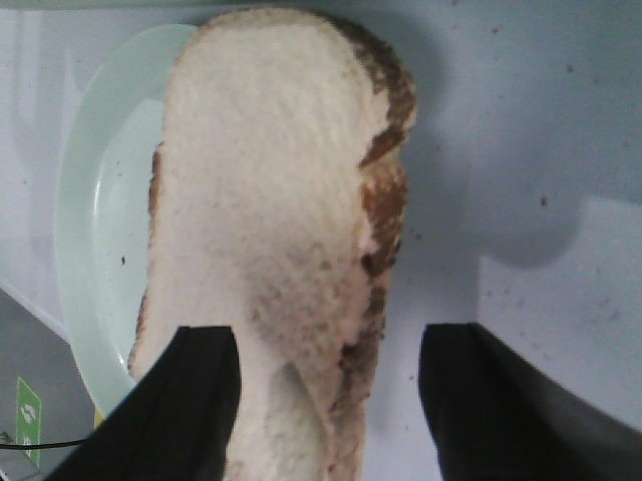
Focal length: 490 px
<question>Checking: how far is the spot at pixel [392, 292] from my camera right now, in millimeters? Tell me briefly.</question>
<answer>The depth of the spot at pixel [392, 292] is 164 mm.</answer>
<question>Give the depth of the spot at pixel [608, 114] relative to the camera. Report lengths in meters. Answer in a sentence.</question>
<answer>The camera sees the spot at pixel [608, 114] at a depth of 0.124 m.</answer>
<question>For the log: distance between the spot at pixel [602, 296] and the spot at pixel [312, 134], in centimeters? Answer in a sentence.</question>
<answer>The straight-line distance between the spot at pixel [602, 296] and the spot at pixel [312, 134] is 8.4 cm.</answer>
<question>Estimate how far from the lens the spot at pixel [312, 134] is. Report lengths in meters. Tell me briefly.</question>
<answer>The depth of the spot at pixel [312, 134] is 0.127 m.</answer>
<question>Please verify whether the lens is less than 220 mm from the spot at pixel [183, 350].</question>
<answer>Yes.</answer>
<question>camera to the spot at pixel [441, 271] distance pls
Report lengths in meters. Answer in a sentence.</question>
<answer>The distance from the camera to the spot at pixel [441, 271] is 0.153 m.</answer>
